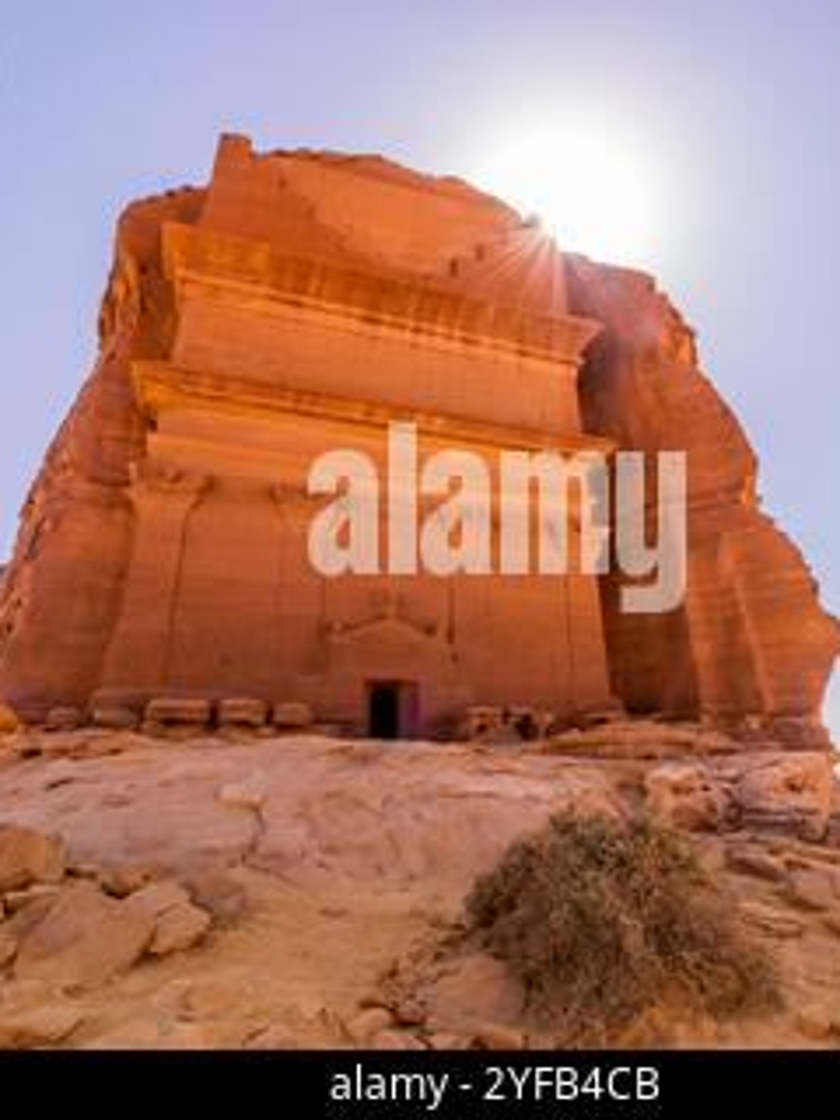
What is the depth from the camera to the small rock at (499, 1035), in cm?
380.1
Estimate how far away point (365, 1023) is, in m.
3.941
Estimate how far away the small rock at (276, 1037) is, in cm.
371.7
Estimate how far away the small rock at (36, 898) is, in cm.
518.2
